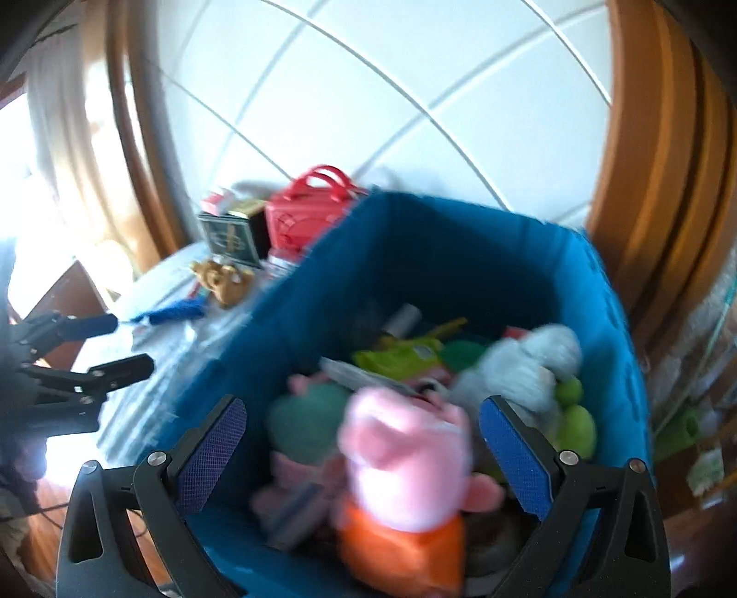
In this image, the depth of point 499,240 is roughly 452 millimeters.
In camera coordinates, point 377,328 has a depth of 569 millimeters.
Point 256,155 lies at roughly 744 millimeters from the camera.
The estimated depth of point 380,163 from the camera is 662 millimeters.
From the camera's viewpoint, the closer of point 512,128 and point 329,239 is point 329,239.
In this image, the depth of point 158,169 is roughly 809 millimeters.
